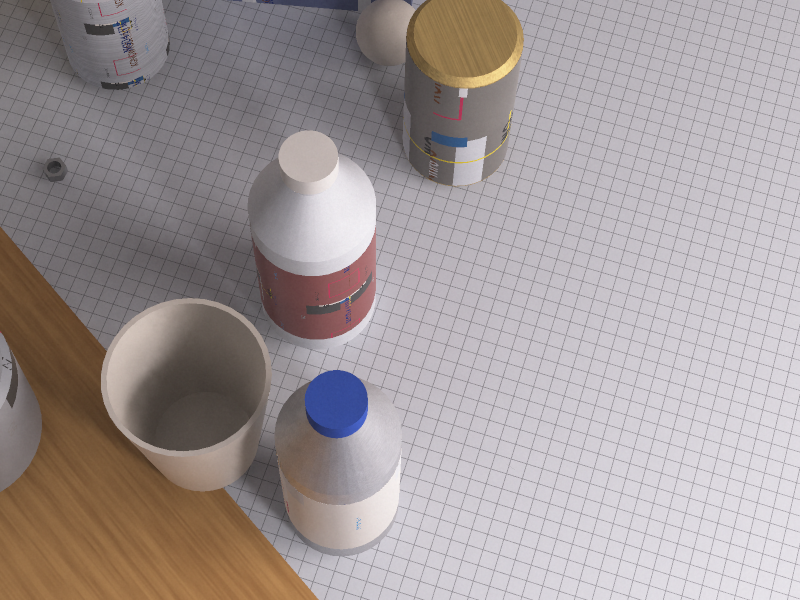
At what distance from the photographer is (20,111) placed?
1005mm

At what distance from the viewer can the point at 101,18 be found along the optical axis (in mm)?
935

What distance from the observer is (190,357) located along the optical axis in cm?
88.8

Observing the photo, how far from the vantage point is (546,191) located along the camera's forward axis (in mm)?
987

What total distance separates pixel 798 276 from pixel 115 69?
43.8cm

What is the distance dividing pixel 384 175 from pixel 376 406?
0.794ft

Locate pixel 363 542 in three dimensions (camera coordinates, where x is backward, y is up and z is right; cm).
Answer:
(-87.3, -13.3, -2.0)

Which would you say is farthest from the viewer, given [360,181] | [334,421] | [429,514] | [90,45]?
[90,45]

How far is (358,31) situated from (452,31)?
125 mm

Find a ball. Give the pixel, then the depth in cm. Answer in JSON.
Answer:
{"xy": [384, 31], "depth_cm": 98.8}

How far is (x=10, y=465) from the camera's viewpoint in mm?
877

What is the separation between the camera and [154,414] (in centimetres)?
90.5

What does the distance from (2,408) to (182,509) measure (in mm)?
125

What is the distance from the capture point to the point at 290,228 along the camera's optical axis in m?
0.824

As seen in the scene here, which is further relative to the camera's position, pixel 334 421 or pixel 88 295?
pixel 88 295

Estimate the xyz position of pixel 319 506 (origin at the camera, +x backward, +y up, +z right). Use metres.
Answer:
(-0.808, -0.105, -0.041)

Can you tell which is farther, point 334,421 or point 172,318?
point 172,318

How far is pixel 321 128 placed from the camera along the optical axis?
1.003 meters
